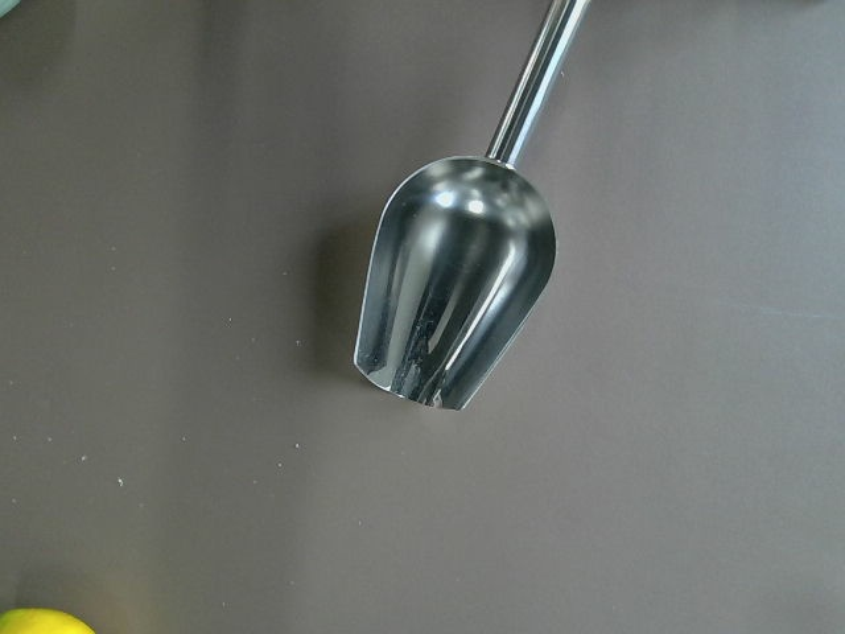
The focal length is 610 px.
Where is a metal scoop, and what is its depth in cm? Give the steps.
Position in the image: (465, 247)
Edges: (408, 177), (548, 212)
Size in pixels = sqrt((548 - 408)^2 + (212 - 177)^2) = 144 px
Actual size ≈ 7.7 cm
Distance from the camera = focal length * actual size / size in pixels = 610 * 7.7 / 144 = 32.6 cm
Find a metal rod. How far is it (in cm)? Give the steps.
Position in the image: (499, 151)
Edges: (522, 72), (553, 85)
Size in pixels = sqrt((553 - 522)^2 + (85 - 72)^2) = 34 px
Actual size ≈ 1.7 cm
Distance from the camera = focal length * actual size / size in pixels = 610 * 1.7 / 34 = 30.5 cm
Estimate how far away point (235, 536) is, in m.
0.38
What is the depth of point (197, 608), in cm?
38.3
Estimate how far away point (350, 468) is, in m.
0.38
